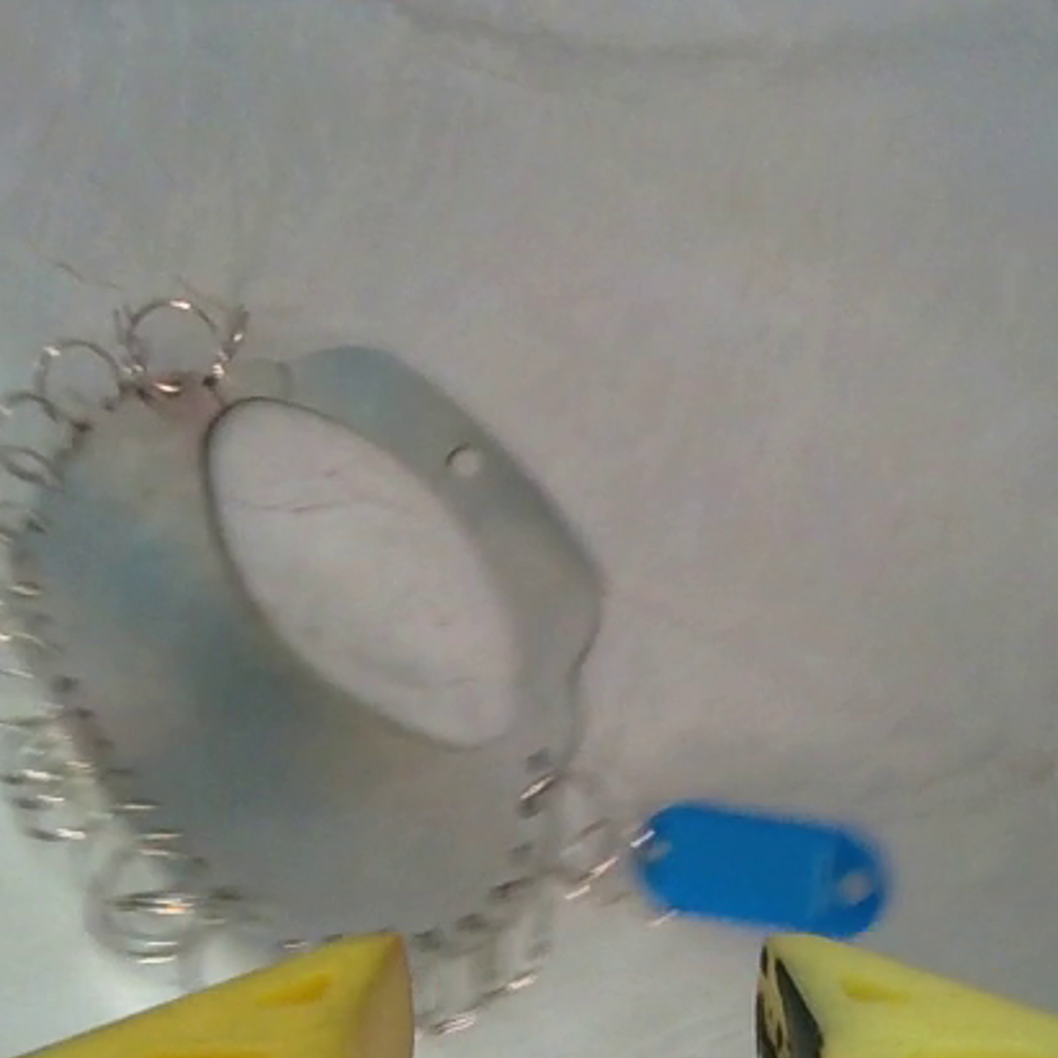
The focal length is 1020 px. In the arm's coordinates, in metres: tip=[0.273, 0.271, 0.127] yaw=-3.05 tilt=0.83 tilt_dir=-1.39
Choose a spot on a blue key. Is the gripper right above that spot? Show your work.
Blue key: at (760, 868)
Going straight down, the gripper lands at: (640, 993)
Gap right in the image ≈ 0.024 m
Gap up in the image ≈ 0.023 m
Image right, in the arm's axes = (cos(yaw), sin(yaw)) = (cos(-3.05), sin(-3.05)) = (-0.996, -0.091)
Image up, in the arm's axes = (-sin(yaw), cos(yaw)) = (0.091, -0.996)
Move = gap right * image right + gap up * image up = 0.024 * (-0.996, -0.091) + 0.023 * (0.091, -0.996) = (-0.022, -0.025) m
Goal = tip + move = (0.273, 0.271) + (-0.022, -0.025) = (0.251, 0.246) m
Length of the move = sqrt((-0.022)^2 + (-0.025)^2) = 0.033 m
Lined up (within 0.02 m)? 0.033 >= 0.02, so no
